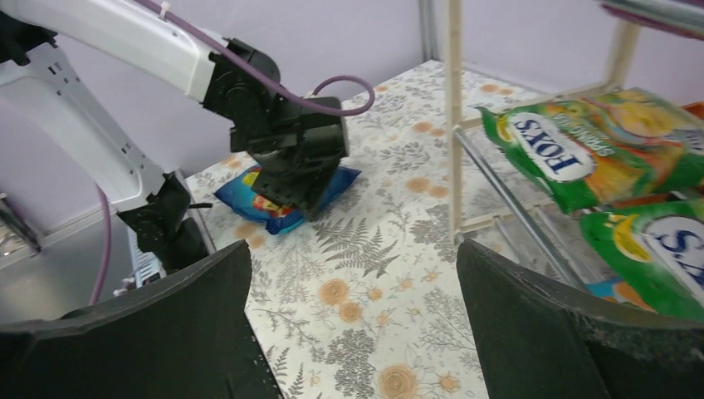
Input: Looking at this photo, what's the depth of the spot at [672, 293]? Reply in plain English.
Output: Along the camera's viewing axis, the spot at [672, 293] is 18.6 cm out.
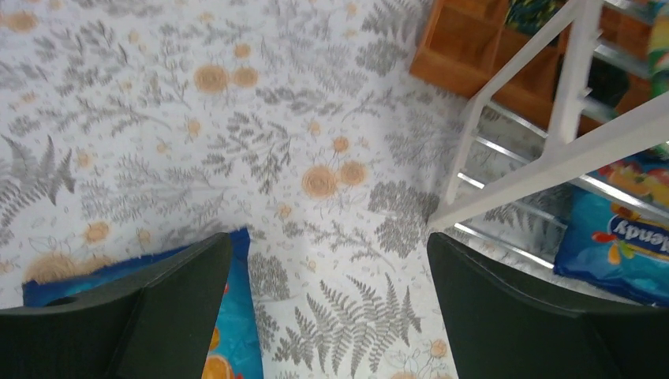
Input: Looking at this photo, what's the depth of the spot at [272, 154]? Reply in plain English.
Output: Along the camera's viewing axis, the spot at [272, 154] is 39.1 cm out.
